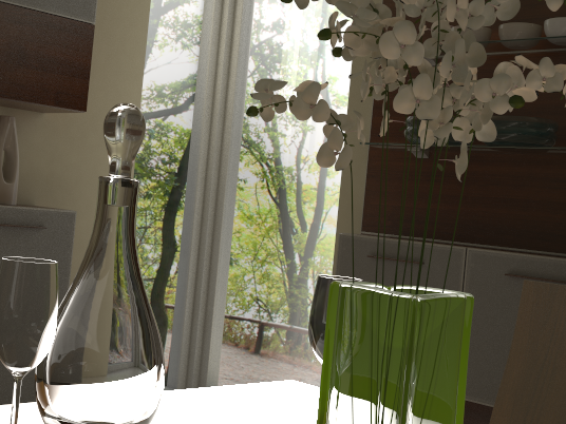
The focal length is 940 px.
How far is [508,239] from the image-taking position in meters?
3.90

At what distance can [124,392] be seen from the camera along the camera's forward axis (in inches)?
41.7

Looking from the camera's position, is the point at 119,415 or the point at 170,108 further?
the point at 170,108

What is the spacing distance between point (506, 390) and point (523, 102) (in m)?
1.15

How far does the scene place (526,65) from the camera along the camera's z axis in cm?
102

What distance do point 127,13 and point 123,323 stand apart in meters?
3.78

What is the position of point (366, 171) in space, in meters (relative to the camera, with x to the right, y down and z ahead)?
(0.38, -0.19, 4.39)

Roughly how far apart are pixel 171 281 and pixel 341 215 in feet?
3.75

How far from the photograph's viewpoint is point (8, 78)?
3.78 metres

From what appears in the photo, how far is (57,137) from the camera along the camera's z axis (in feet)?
14.4

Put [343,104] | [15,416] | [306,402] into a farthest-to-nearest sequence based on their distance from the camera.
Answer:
[343,104] > [306,402] > [15,416]

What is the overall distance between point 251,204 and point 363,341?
4138 mm

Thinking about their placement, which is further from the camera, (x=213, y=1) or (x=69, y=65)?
(x=213, y=1)

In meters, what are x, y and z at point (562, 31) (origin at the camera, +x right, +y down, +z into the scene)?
(1.03, -0.67, 3.56)

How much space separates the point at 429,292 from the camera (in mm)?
1041

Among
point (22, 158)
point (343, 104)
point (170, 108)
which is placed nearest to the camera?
point (22, 158)

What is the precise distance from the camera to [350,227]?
14.7 ft

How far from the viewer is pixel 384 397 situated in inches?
37.3

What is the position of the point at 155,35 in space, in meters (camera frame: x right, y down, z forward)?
(-0.68, -0.94, 4.93)

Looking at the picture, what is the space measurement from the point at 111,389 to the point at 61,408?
0.20 ft

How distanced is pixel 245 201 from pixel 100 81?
1.08 meters

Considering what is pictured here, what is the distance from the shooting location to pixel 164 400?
58.8 inches

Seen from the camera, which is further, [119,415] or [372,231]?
[372,231]
